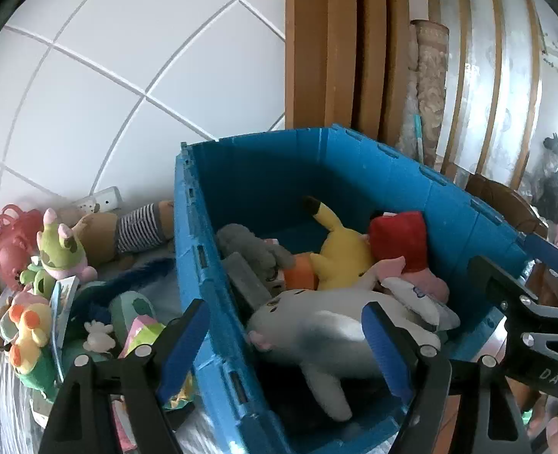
<question>the point at [242, 301] or the point at [192, 311] nearer to camera</question>
<answer>Between the point at [192, 311] and the point at [242, 301], the nearer to the camera turns out to be the point at [192, 311].</answer>
<question>Check which of the point at [406, 349] and the point at [353, 379] is farther from the camera.</question>
<answer>Between the point at [406, 349] and the point at [353, 379], the one lying at greater depth is the point at [353, 379].</answer>
<question>What's the depth to the point at [318, 146]? Round it.</question>
<answer>In this image, the depth of the point at [318, 146] is roughly 0.61 m.</answer>
<question>Along the viewing direction, how far away is the point at [200, 175]? Round it.</question>
<answer>As far as I can tell, the point at [200, 175] is 0.53 m from the camera.</answer>
